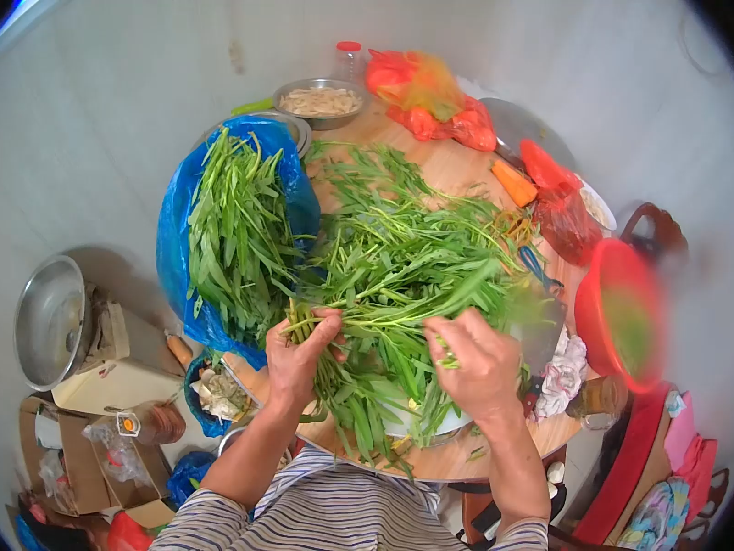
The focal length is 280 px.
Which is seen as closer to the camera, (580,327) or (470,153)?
(580,327)

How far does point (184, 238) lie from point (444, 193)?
0.564 metres

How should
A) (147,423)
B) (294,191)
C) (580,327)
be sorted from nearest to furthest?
1. (294,191)
2. (580,327)
3. (147,423)

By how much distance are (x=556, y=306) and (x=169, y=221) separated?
0.733 metres

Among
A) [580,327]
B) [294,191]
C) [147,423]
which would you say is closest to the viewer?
[294,191]

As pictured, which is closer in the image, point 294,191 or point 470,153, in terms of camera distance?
point 294,191

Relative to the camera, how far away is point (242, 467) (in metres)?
0.290

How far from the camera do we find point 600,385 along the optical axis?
1.187 feet

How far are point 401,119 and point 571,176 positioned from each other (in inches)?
20.47

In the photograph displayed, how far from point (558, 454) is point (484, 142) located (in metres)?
1.062

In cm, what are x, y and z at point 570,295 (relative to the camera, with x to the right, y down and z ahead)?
(50.1, 4.6, 56.1)

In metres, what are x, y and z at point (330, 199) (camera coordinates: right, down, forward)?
(-0.080, -0.171, 0.616)

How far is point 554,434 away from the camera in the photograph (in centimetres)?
41.7

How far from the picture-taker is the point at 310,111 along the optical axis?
68.9 centimetres

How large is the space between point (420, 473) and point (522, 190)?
0.700 m

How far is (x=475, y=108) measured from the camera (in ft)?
2.480

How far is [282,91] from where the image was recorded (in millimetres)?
711

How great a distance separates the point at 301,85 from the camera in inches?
29.77

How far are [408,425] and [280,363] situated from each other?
223mm

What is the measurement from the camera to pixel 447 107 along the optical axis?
26.90 inches

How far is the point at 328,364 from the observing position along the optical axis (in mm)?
329

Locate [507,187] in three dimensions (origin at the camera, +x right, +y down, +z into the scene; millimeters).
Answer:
(381, -239, 671)

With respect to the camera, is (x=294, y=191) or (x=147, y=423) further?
(x=147, y=423)
